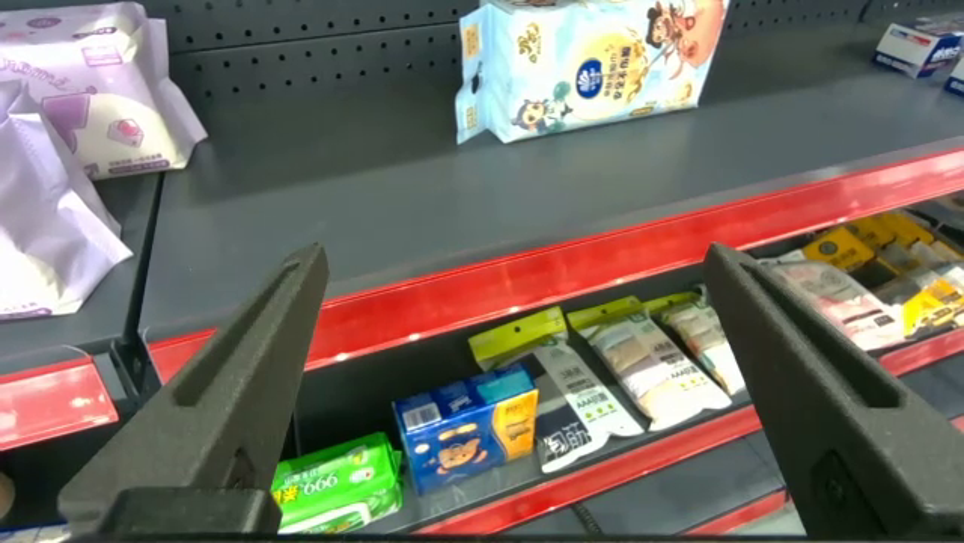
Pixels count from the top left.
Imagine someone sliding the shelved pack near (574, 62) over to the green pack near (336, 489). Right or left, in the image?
Left.
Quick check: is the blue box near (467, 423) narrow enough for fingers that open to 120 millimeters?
No.
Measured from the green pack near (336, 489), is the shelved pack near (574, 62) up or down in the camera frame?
Up.
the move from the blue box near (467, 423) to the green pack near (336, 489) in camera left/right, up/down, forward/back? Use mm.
143 millimeters to the left, 68 millimeters down, 19 millimeters back.
